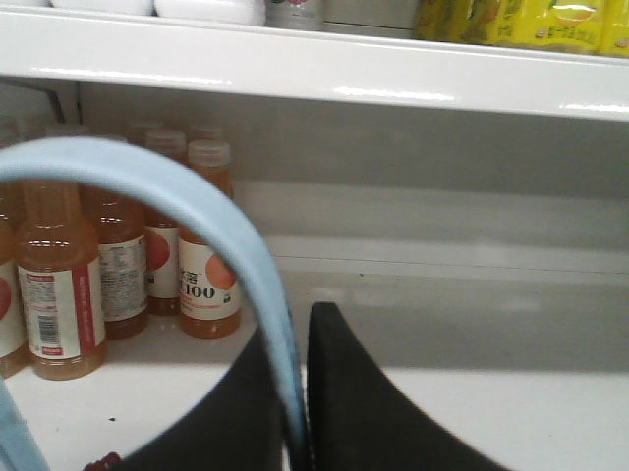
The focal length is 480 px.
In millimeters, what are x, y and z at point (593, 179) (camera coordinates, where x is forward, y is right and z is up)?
(650, 388, 53)

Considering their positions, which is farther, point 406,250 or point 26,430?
point 406,250

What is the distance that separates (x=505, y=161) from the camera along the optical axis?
24.97 inches

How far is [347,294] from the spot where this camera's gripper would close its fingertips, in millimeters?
498

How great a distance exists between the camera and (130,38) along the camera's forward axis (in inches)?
8.67

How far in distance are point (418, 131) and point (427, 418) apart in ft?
1.88

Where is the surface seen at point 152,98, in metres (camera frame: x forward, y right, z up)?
(0.585, -0.180, 0.145)

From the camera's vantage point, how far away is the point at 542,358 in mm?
519

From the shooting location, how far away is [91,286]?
1.383ft

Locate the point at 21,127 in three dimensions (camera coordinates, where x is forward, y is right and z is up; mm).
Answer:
(492, -283, 93)

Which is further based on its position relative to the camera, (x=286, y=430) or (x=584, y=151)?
(x=584, y=151)

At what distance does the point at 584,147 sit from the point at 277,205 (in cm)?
40.7

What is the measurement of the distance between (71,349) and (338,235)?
1.150 feet

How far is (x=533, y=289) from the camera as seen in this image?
663 mm

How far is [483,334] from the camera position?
0.56 metres

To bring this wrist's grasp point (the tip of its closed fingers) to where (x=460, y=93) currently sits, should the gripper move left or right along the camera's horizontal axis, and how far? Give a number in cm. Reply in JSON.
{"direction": "right", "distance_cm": 7.8}

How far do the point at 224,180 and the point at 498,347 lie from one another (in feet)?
1.13

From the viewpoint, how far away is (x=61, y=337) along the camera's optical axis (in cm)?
41.9

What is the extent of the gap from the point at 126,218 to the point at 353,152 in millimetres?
292

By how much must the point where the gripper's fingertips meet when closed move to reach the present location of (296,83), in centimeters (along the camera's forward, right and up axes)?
(11.2, -0.3, 9.5)

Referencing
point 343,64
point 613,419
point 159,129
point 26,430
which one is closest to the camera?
point 343,64

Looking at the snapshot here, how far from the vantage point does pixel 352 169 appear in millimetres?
625

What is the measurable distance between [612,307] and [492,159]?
247 millimetres

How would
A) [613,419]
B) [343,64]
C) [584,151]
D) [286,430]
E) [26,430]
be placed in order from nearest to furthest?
[286,430] → [343,64] → [26,430] → [613,419] → [584,151]

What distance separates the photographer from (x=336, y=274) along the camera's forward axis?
66.0 cm

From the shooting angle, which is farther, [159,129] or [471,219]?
[471,219]

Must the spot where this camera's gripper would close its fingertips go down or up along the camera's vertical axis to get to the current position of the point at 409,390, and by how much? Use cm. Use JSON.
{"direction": "down", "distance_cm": 13.1}
